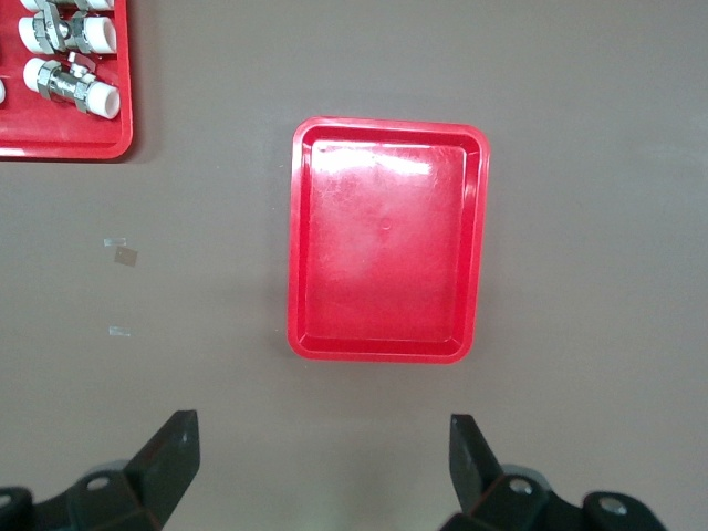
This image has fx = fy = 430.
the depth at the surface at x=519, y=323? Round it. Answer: 25 inches.
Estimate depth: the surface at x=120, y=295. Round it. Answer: 24 inches.
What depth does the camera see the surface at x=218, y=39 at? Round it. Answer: 22 inches.
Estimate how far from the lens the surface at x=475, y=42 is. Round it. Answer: 23 inches.
